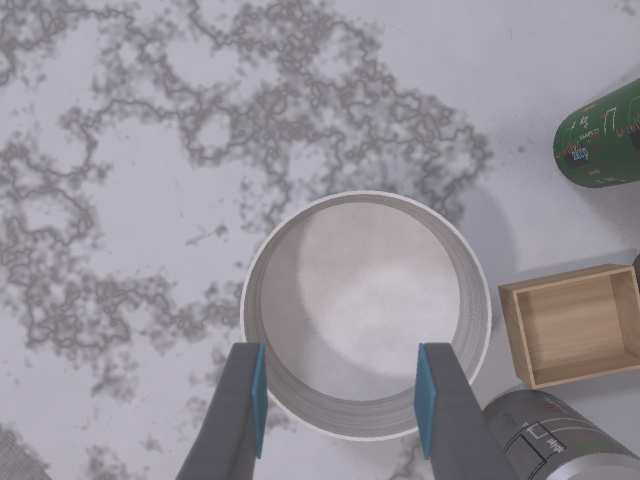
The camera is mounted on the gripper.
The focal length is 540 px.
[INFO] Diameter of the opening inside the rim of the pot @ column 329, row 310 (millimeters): 131
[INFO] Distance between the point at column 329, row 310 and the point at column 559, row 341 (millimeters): 152
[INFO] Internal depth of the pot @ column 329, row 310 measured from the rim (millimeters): 62
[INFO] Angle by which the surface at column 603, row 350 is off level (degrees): 1
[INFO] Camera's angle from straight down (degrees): 2
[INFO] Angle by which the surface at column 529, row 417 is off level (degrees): 90
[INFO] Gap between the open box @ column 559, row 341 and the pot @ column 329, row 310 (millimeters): 24
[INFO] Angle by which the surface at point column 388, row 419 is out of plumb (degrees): 1
